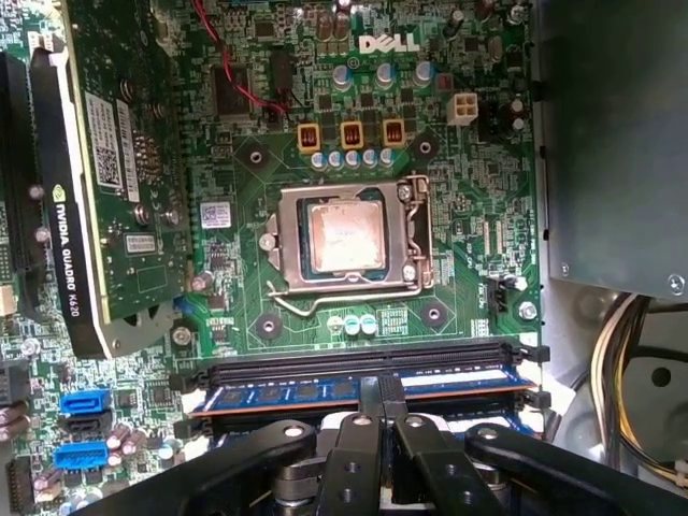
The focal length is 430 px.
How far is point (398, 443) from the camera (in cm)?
11.6
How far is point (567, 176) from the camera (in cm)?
18.3
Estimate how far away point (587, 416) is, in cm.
21.0
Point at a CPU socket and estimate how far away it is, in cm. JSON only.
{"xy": [345, 241], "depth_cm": 18.6}
